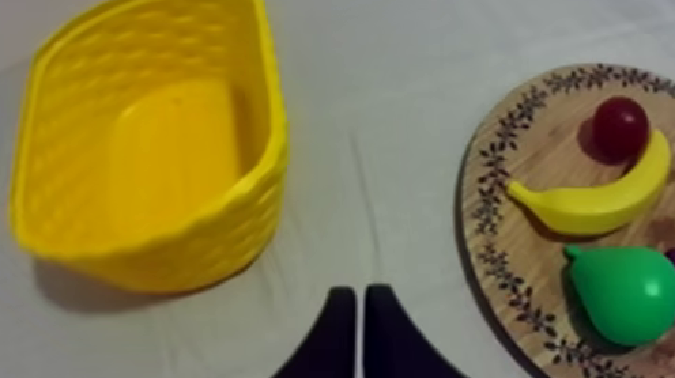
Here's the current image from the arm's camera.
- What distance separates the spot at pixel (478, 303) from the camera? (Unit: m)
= 0.357
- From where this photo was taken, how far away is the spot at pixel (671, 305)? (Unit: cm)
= 28.6
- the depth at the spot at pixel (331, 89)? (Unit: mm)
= 483
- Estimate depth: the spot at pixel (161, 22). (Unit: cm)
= 41.2
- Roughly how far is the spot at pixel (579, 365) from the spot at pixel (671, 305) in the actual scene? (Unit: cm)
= 7.6
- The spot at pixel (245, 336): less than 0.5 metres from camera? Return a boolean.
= true
